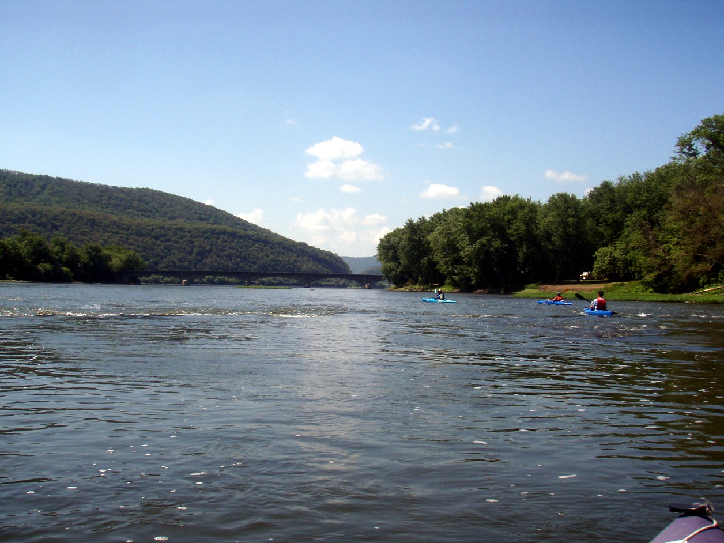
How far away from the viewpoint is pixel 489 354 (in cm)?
2056

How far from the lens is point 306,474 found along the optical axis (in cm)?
767

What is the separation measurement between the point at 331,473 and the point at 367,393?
216 inches

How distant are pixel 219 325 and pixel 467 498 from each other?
26.3 metres

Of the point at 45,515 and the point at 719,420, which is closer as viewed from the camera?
the point at 45,515

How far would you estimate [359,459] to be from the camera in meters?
8.33

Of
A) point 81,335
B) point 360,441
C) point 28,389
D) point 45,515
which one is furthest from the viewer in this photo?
point 81,335

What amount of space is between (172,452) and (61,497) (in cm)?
184

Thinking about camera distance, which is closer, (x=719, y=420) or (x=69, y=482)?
(x=69, y=482)

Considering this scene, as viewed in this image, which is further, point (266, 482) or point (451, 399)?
point (451, 399)

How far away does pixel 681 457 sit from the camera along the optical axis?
28.6 feet

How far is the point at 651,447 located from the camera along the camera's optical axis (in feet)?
30.2

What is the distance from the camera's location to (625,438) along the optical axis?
9.77 m

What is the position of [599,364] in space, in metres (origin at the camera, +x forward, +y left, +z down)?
(18.50, -7.37, 2.87)

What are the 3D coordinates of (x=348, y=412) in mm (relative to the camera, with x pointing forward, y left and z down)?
(11289, 256, 2666)

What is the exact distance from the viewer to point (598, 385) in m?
14.5

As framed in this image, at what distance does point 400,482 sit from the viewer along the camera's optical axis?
294 inches

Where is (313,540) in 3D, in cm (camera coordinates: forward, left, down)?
(587, 48, 265)

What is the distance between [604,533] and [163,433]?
660 cm

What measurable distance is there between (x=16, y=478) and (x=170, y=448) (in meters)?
1.99

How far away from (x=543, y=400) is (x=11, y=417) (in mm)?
10271

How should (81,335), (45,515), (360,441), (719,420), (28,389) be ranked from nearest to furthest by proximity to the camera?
(45,515) → (360,441) → (719,420) → (28,389) → (81,335)

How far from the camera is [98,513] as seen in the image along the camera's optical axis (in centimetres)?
640
